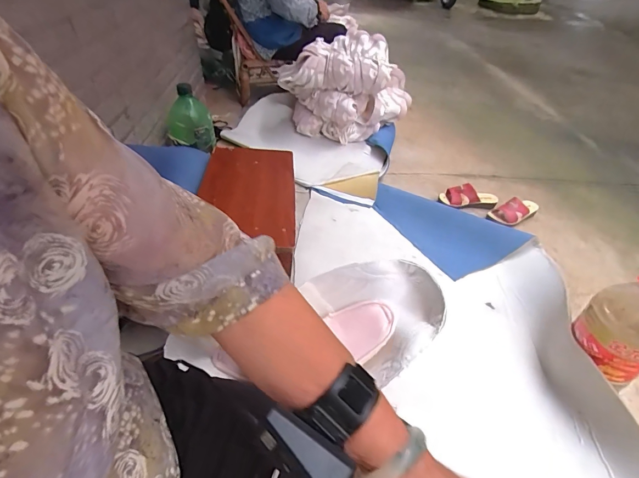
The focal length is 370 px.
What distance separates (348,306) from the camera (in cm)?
47.8

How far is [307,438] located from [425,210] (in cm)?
112.5

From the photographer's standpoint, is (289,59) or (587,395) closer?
(587,395)

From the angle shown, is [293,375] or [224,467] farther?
[224,467]

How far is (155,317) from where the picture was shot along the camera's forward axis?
277 millimetres

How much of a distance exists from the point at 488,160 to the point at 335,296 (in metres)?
1.502

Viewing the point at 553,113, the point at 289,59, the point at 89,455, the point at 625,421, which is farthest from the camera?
the point at 553,113

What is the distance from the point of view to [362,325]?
1.494ft

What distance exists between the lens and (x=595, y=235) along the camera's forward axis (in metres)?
1.266

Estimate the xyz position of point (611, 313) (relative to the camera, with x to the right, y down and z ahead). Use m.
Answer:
(0.585, 0.149, 0.733)

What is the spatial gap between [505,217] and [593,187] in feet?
1.853

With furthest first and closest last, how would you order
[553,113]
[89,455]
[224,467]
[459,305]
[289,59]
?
1. [553,113]
2. [289,59]
3. [459,305]
4. [224,467]
5. [89,455]

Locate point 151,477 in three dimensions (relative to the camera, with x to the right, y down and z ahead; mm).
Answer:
(-127, 181, 277)

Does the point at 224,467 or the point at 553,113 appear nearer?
the point at 224,467

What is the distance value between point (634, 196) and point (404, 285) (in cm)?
158.0

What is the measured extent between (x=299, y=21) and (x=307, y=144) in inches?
22.37

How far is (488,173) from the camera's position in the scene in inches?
61.27

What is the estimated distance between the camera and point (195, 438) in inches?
12.88

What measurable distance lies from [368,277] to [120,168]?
0.330 meters

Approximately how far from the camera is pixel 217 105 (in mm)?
2023

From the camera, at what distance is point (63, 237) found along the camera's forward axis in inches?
6.79

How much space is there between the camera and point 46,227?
0.167 m

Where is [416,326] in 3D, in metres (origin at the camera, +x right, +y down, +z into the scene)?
(0.115, 0.104, 0.431)
